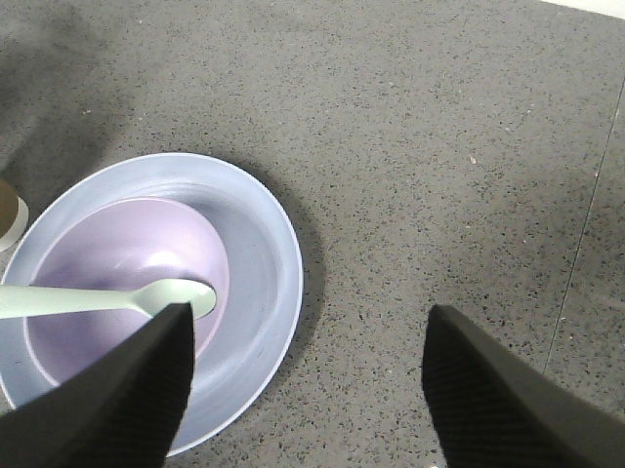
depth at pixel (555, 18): 46 cm
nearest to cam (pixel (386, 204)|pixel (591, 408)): pixel (591, 408)
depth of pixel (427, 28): 47 cm
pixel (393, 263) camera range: 36 cm
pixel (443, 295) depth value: 35 cm
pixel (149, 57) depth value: 50 cm
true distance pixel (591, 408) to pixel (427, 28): 45 cm
